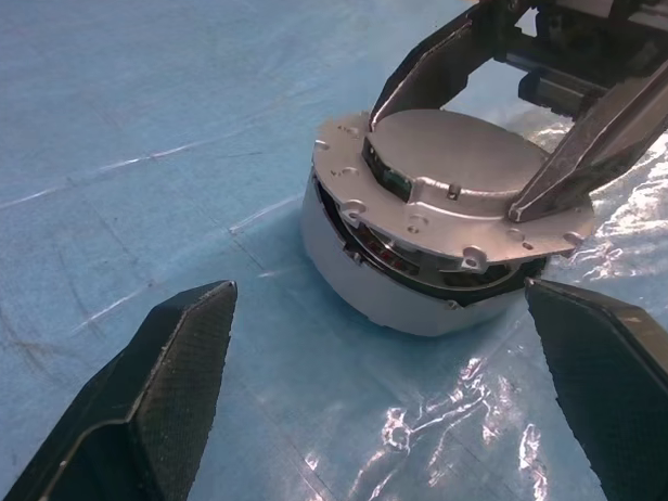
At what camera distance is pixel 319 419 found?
5.02 inches

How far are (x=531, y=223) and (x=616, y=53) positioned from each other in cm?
7.1

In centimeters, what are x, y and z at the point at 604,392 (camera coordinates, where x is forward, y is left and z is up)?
(7.5, -4.8, -2.5)

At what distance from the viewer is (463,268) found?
0.108 metres

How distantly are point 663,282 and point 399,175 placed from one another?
0.138 m

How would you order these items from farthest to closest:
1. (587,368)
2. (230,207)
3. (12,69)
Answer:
1. (12,69)
2. (230,207)
3. (587,368)

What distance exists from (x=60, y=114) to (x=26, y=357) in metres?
0.137

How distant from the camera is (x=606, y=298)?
8.1 centimetres

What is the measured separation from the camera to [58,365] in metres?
0.132

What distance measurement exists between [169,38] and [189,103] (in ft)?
0.238

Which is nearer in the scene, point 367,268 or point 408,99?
point 367,268

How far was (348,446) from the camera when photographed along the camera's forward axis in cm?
12.4

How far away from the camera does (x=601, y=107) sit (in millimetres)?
118

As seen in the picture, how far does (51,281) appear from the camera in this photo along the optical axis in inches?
5.94

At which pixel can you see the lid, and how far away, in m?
[452,166], 0.124 m

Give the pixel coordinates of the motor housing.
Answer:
[381,290]

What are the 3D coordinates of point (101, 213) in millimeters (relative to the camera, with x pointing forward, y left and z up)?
(175, 96, 16)

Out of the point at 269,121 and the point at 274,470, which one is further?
the point at 269,121

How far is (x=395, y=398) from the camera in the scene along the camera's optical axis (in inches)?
5.32
